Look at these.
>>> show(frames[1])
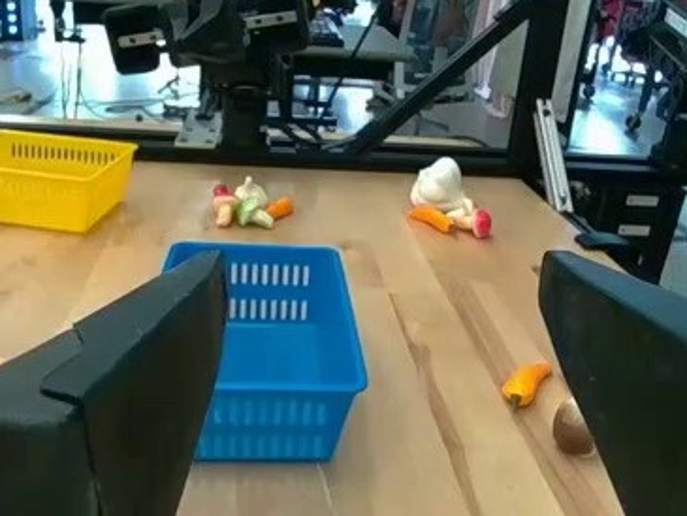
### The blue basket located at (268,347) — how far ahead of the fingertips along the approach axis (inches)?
Estimated 9.7 inches.

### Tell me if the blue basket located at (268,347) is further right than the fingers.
No

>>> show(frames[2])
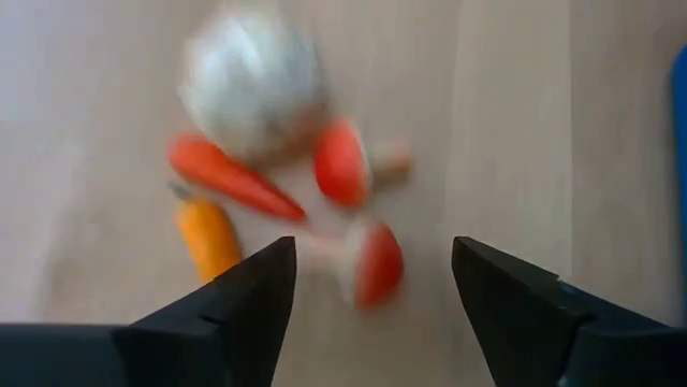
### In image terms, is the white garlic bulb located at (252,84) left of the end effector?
Yes

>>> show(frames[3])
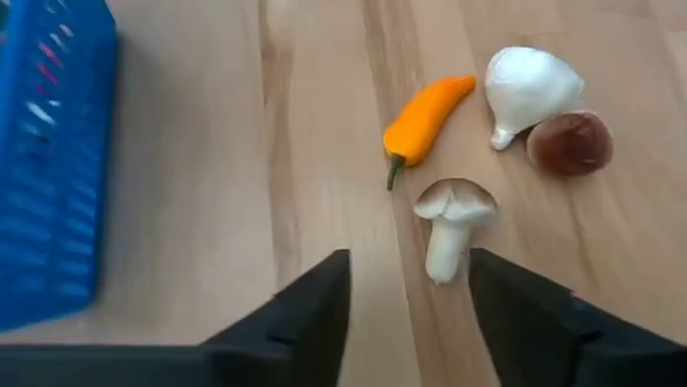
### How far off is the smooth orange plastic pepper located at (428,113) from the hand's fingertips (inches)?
Looks like 2.7 inches.

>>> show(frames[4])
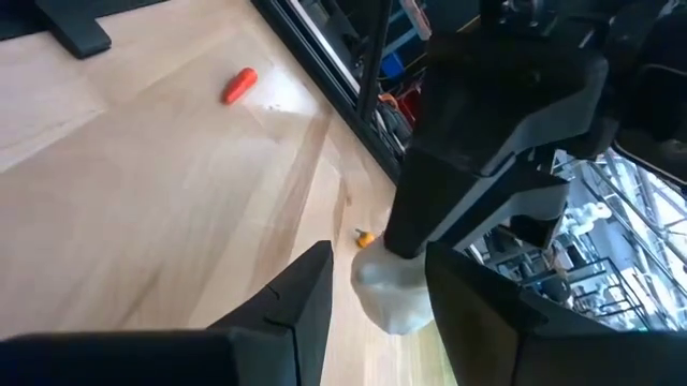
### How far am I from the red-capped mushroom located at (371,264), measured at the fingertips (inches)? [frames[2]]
About 0.2 inches straight-line.

